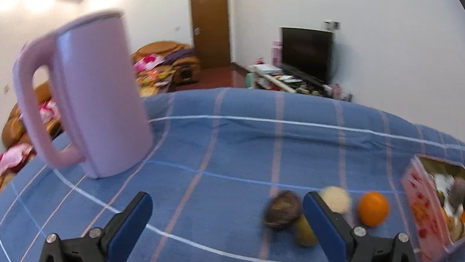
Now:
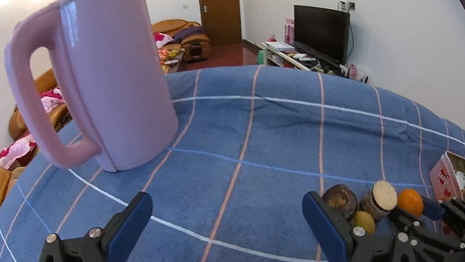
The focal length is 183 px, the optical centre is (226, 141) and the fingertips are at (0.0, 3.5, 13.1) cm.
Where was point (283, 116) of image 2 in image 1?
[243, 132]
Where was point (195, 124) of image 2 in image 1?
[167, 140]
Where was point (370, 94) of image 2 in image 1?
[330, 108]
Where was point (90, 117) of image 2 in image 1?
[79, 129]
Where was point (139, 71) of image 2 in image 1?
[118, 94]
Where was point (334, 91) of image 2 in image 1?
[293, 108]
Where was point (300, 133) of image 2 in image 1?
[258, 146]
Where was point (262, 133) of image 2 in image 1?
[223, 148]
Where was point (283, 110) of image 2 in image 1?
[243, 127]
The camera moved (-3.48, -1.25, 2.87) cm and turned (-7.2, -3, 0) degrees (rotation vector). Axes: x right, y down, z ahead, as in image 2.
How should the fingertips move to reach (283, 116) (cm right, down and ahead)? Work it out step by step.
Same point in image 1: (243, 132)
Lens distortion: too large to triangulate
Estimated depth ≈ 21.6 cm
Right of the camera ≈ 7.0 cm
Down from the camera ≈ -3.0 cm
Offset = (right, down, depth) - fingertips = (7.0, -3.0, 21.6) - (0.0, 3.5, 13.1) = (7.0, -6.5, 8.5) cm
If I closed now, would that point be between the fingertips? no
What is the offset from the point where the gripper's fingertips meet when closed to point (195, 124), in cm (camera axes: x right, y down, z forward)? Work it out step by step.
Same point in image 1: (167, 140)
Lens distortion: too large to triangulate
Estimated depth ≈ 25.2 cm
Right of the camera = (x - centre x) · depth / focal length = (195 - 226) · 25.2 / 183 = -4.3 cm
Down from the camera = (y - centre y) · depth / focal length = (124 - 141) · 25.2 / 183 = -2.3 cm
Offset = (right, down, depth) - fingertips = (-4.3, -2.3, 25.2) - (0.0, 3.5, 13.1) = (-4.3, -5.8, 12.1) cm
If I closed now, would that point be between the fingertips? no
